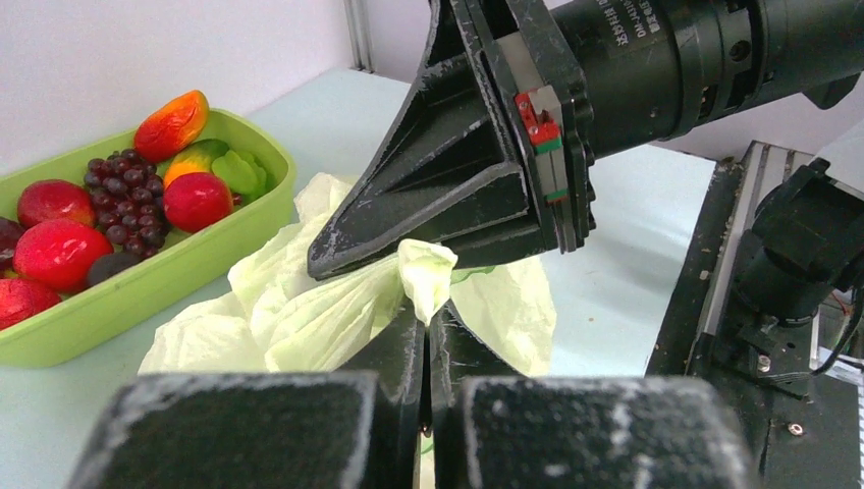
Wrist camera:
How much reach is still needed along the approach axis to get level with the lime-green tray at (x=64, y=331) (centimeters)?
11.0 centimetres

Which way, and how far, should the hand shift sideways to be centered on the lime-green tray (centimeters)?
32.9 centimetres to the left

